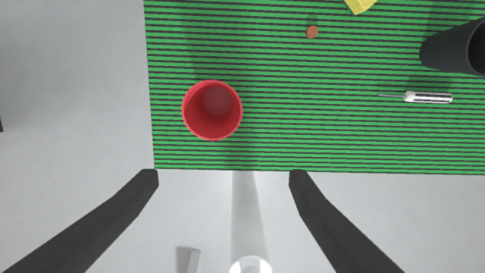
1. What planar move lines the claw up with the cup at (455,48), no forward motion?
It needs 0.302 m right and 0.075 m up.
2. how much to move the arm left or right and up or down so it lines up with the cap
Jog 0.120 m right and 0.102 m up.
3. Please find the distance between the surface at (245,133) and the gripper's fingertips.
Looks like 0.317 m.
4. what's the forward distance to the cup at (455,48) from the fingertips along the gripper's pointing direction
Estimated 0.242 m.
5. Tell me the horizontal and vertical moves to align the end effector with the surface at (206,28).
Shift it 0.050 m left and 0.108 m up.
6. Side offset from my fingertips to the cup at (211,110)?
0.045 m left or so.
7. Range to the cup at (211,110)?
0.423 m, roughly.
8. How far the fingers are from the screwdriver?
approx 0.439 m
